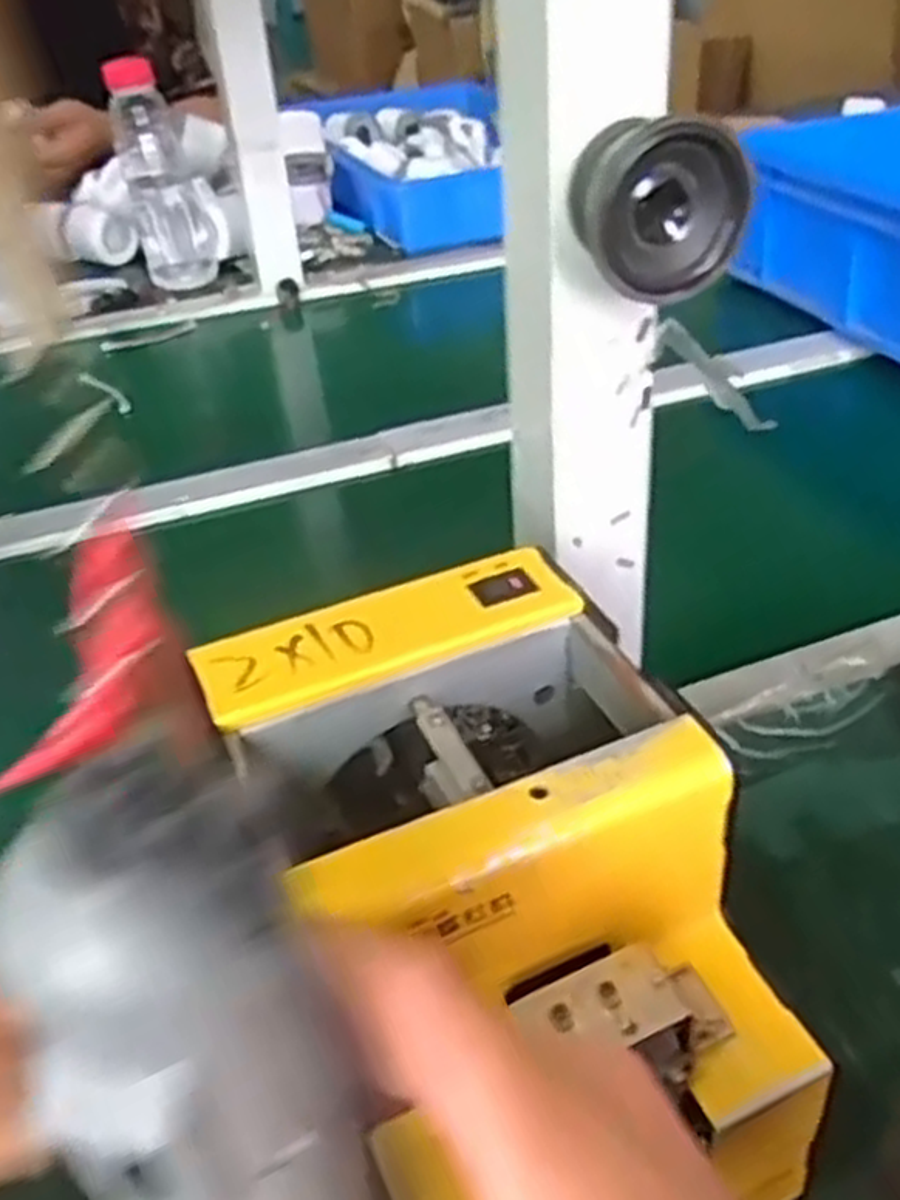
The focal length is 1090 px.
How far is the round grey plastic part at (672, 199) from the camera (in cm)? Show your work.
Endpoints: (661, 115), (660, 305)
Actual size ≈ 5.8 cm
Size in the image = √((661 - 660)² + (305 - 115)²) = 190 px
Distance = focal length · actual size / size in the image = 1090 · 5.8 / 190 = 33.3 cm
